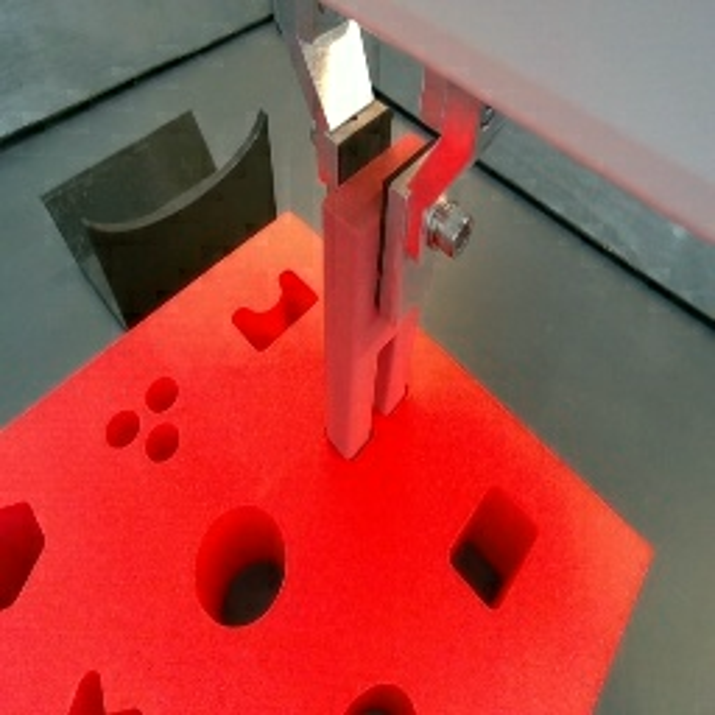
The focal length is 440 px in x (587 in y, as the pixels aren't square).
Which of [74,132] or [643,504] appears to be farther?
[74,132]

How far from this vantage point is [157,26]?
0.432 m

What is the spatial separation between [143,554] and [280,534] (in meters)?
0.053

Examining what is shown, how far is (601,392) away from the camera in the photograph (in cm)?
27.3

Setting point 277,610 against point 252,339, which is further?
point 252,339

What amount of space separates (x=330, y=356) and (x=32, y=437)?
0.140 metres

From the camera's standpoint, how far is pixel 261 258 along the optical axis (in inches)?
9.81

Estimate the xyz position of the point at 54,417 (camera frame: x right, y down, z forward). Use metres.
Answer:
(-0.134, 0.019, 0.197)

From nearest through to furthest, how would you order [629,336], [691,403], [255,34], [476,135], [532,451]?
[476,135] < [532,451] < [691,403] < [629,336] < [255,34]

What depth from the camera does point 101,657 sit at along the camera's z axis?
15.2 cm

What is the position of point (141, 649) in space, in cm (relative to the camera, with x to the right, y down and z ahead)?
(-7.4, 7.7, 15.4)

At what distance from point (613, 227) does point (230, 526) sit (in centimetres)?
31.2

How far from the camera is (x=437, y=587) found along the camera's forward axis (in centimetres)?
16.7

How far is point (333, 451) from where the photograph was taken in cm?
19.3

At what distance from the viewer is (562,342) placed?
0.291 metres

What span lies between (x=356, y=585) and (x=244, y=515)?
5.2 centimetres

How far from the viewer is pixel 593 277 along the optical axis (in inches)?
12.58

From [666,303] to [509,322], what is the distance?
118 mm

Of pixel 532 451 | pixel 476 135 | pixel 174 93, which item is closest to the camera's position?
pixel 476 135

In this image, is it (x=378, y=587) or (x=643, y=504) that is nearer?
(x=378, y=587)

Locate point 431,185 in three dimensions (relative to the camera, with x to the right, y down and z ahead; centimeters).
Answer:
(2.0, -3.2, 10.5)

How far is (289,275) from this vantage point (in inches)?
9.70

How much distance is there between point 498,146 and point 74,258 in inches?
13.39
